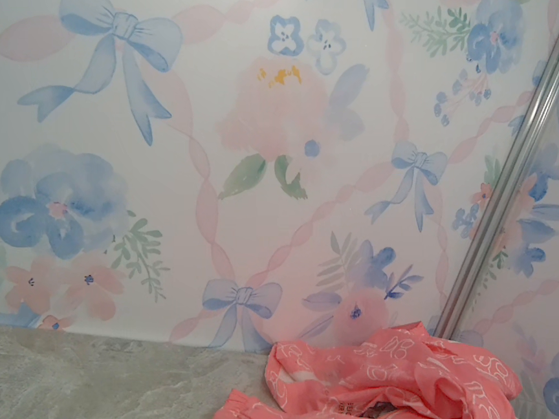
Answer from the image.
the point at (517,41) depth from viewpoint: 0.85 m
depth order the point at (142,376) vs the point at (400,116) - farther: the point at (400,116)
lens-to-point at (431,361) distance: 0.53 m
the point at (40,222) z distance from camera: 0.55 m
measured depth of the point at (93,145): 0.56 m
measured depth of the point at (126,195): 0.59 m
